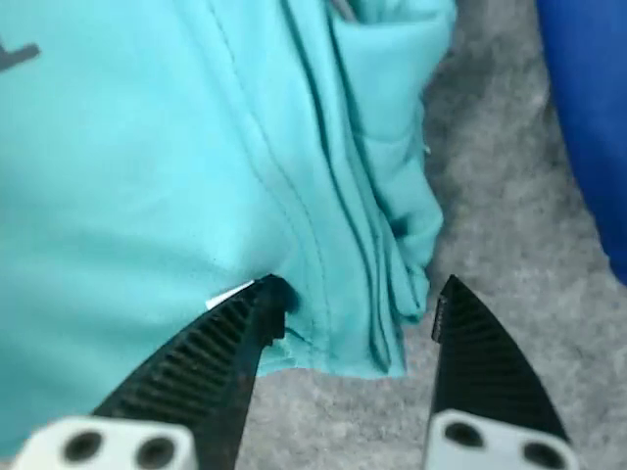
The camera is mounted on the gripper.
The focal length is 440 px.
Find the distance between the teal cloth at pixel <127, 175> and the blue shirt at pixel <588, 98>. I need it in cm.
10.5 cm
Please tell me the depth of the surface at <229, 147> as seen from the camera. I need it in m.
0.103 m
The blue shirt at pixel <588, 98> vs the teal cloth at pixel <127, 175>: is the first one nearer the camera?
yes
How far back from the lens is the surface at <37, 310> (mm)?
130 mm
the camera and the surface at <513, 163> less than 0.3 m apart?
yes
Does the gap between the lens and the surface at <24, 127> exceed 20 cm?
no
